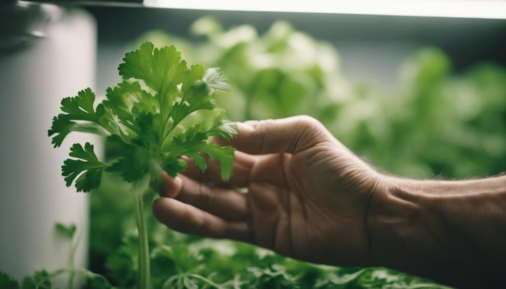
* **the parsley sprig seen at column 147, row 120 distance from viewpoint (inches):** 13.9
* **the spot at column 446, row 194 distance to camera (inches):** 17.1
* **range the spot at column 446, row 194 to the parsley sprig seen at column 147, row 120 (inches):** 9.8
